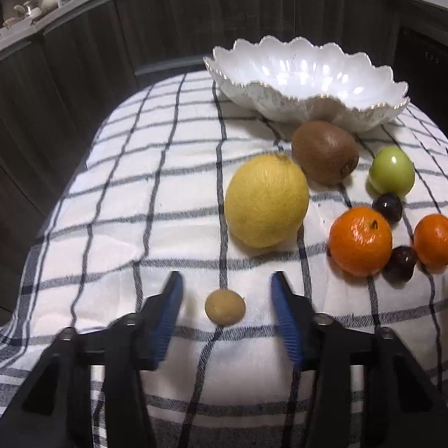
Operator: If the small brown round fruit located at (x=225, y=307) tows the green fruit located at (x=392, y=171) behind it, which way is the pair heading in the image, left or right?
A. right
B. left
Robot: B
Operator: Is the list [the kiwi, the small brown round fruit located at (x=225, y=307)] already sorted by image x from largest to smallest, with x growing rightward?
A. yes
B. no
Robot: A
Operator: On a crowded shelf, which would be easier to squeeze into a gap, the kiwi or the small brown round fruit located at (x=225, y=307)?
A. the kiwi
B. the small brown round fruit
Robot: B
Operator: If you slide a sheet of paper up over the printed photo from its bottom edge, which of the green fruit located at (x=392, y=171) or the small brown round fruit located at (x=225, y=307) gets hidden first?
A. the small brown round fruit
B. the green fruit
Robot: A
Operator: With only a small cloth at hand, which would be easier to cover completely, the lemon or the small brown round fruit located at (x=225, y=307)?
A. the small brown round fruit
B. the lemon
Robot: A
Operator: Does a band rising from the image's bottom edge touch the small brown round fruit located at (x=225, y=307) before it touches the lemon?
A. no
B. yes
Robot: B
